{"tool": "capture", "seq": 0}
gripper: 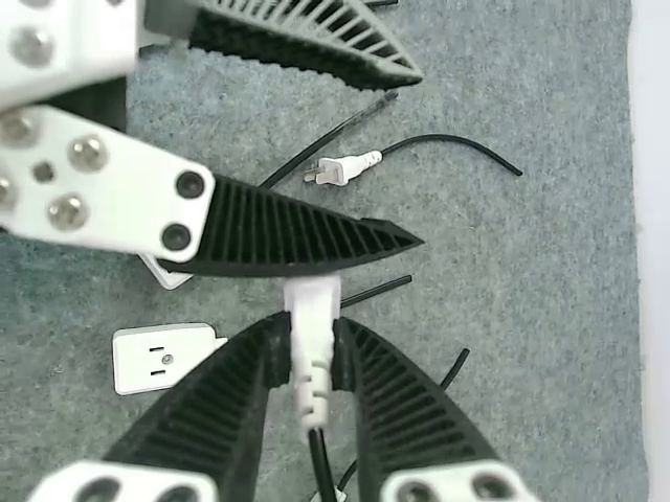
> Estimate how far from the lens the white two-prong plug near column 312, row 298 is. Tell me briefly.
Approximately 12.5 cm.
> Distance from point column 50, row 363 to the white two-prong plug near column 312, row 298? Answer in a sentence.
My estimate is 18.1 cm.
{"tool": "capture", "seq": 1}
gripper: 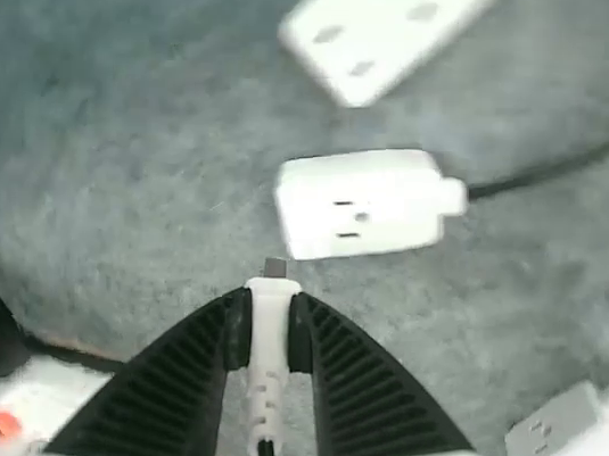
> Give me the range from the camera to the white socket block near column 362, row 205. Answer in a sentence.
The white socket block near column 362, row 205 sits about 15.8 cm away.
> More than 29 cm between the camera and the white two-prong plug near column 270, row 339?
No.
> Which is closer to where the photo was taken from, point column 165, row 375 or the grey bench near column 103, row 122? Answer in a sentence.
That would be point column 165, row 375.
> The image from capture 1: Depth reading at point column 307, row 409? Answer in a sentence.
That's 24.2 cm.
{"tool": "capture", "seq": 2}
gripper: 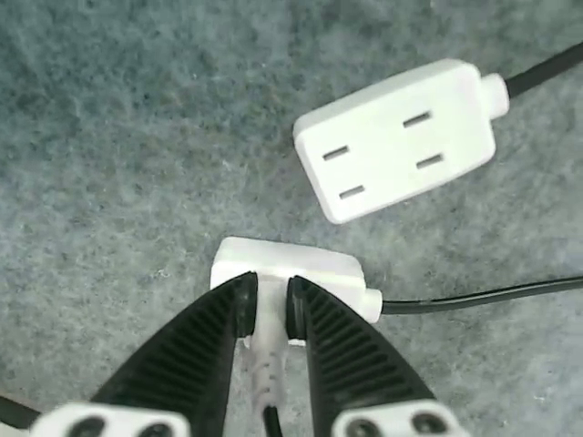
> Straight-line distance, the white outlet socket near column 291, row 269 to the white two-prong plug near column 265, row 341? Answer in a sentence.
They're about 2.5 cm apart.
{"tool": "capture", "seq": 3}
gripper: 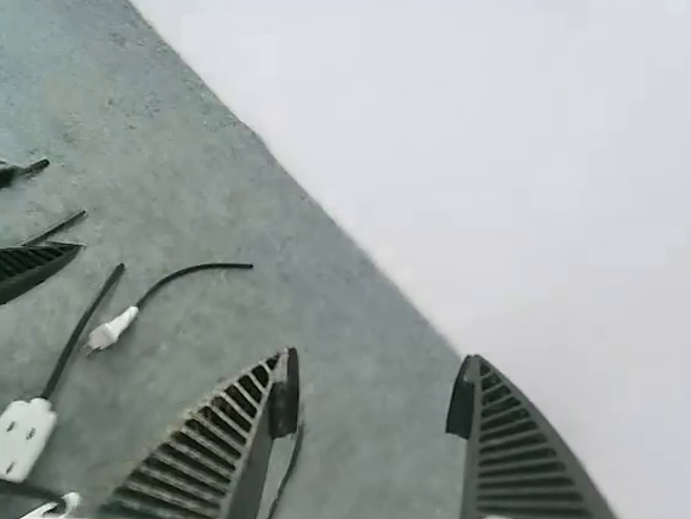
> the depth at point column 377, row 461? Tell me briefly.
About 45.1 cm from the camera.
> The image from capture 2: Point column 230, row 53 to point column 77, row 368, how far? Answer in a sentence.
They're about 13.7 cm apart.
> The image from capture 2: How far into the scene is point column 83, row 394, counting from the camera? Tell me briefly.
17.1 cm or so.
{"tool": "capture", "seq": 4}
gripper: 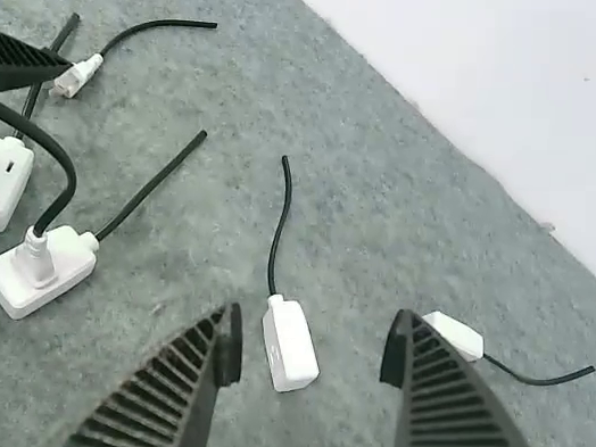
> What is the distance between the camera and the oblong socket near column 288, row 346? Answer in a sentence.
It's roughly 30.8 cm from the lens.
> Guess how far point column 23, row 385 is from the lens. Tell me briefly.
25.5 cm, roughly.
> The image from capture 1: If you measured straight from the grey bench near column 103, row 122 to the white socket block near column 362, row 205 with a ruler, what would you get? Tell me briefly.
Somewhere around 9.1 cm.
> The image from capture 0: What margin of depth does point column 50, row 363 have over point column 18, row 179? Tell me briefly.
15.3 cm farther.
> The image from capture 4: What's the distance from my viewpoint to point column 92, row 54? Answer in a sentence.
The depth is 36.6 cm.
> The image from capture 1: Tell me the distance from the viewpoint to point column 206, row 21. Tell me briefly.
Estimated at 15.2 cm.
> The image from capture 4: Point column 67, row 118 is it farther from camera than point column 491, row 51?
No.
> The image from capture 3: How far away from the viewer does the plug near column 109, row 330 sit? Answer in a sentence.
The depth is 38.6 cm.
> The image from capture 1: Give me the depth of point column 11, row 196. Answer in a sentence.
I'd say 19.0 cm.
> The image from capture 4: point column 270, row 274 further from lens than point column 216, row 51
No.
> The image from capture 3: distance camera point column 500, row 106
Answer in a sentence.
I'd say 45.6 cm.
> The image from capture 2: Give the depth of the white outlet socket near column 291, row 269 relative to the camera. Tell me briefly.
Maybe 13.5 cm.
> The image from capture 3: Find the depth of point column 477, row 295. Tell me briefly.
Maybe 54.7 cm.
